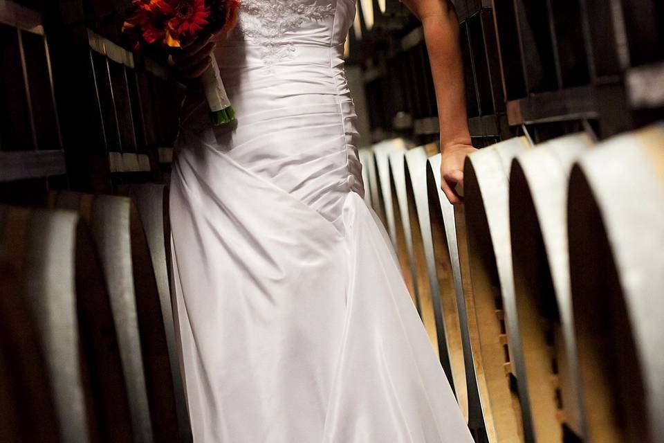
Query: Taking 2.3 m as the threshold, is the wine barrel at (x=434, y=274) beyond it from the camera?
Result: yes
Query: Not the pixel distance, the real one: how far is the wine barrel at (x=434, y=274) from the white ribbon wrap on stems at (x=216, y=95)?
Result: about 0.71 m
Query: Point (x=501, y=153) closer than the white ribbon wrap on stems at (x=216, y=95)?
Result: yes
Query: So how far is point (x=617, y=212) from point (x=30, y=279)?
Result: about 0.84 m
